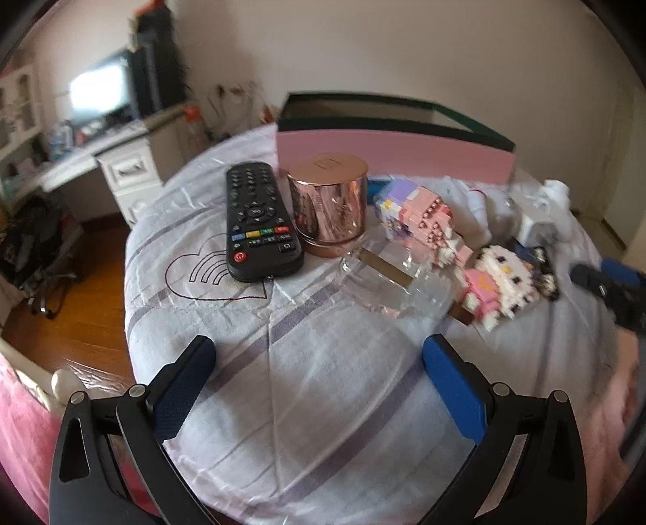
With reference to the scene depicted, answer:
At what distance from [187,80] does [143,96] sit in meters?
0.347

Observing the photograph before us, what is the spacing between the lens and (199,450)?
74 mm

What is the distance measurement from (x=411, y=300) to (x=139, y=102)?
1.241m

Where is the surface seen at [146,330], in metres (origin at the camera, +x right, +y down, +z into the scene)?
(-0.095, 0.036, 0.112)

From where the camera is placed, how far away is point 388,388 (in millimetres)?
89

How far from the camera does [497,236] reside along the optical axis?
13.6cm

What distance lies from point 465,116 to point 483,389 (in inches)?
15.39

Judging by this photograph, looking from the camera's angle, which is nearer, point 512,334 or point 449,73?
point 512,334

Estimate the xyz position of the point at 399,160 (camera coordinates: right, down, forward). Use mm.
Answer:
(82, -104, 220)

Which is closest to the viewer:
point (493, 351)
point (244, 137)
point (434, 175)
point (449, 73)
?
point (493, 351)

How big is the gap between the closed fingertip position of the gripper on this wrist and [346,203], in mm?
70

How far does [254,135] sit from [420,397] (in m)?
0.375

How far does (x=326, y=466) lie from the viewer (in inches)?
2.73

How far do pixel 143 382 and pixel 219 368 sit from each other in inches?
2.10

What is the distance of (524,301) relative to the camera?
97 millimetres

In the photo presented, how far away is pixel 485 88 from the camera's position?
38.31 inches

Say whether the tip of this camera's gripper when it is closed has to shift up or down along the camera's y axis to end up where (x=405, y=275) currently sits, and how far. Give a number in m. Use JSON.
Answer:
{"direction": "up", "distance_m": 0.030}

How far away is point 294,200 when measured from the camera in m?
0.139

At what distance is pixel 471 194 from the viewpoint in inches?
4.96

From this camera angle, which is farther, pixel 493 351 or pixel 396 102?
pixel 396 102

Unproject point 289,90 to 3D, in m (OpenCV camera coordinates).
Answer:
(-0.142, -0.903, 1.047)

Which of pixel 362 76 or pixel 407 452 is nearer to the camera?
pixel 407 452

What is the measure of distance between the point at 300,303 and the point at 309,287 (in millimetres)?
11

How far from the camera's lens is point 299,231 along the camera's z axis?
0.495 feet

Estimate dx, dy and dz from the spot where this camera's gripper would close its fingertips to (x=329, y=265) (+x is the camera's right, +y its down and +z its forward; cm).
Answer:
(0.7, -3.5, 0.9)

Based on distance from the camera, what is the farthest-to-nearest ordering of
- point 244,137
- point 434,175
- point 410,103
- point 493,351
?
point 410,103 > point 244,137 > point 434,175 > point 493,351

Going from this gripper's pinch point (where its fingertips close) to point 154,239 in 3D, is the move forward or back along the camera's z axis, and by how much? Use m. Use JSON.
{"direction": "forward", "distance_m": 0.030}
